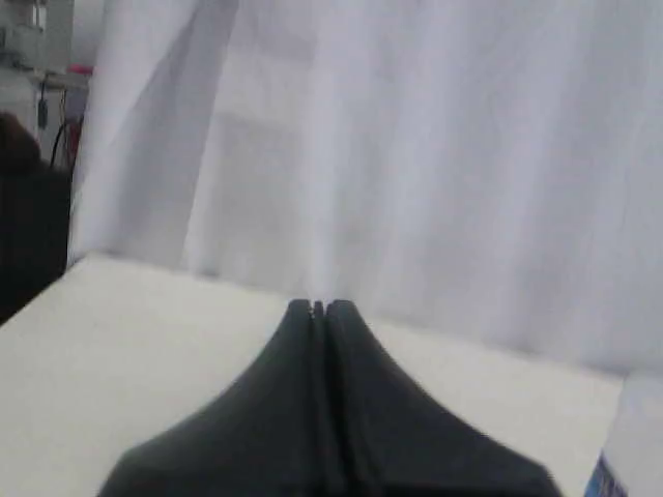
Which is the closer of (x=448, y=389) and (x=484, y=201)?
(x=448, y=389)

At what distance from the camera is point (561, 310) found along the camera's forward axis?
0.73 m

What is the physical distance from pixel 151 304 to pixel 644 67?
649 mm

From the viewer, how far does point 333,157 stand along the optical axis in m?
0.65

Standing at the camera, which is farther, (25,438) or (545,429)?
(545,429)

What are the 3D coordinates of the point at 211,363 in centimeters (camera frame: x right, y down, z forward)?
(-11.5, 13.5, 49.8)

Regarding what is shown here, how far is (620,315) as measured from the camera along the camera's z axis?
0.74 meters

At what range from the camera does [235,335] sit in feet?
1.82

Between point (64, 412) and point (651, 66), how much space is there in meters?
0.72

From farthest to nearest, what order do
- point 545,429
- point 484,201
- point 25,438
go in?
point 484,201 → point 545,429 → point 25,438

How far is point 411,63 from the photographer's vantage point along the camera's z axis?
0.61 meters

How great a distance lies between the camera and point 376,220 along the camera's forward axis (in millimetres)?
685

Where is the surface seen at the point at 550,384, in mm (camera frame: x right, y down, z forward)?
(260, 187, 605)

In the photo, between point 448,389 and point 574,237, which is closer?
point 448,389

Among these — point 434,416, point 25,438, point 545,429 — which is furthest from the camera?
point 545,429

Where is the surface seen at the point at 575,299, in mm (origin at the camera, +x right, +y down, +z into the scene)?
(348, 105, 727)

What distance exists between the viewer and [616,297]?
72.7 centimetres

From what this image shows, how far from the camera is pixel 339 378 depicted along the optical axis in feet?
0.27

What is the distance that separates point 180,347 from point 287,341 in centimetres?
45.4

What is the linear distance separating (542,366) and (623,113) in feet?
1.09

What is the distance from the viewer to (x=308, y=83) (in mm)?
620

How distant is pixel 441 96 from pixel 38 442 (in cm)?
53.5

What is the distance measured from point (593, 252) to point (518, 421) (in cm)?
29.8
